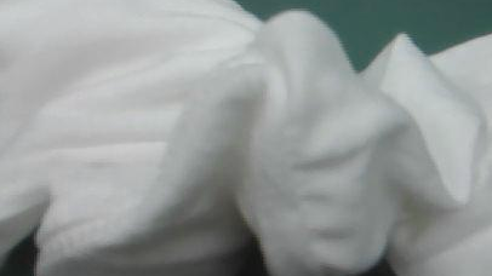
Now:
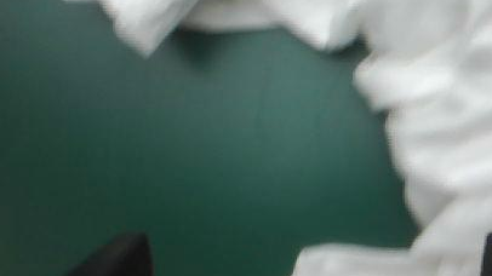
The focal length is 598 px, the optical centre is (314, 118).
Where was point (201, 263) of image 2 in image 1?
out of view
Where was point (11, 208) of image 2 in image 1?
out of view
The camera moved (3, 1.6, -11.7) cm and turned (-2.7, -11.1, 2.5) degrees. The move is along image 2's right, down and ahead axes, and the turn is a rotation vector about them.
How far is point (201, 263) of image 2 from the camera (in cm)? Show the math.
Match in image 1: out of view, so can't triangulate
Depth ≈ 27.3 cm
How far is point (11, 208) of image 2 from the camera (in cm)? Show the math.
Match in image 1: out of view, so can't triangulate
Depth ≈ 28.7 cm
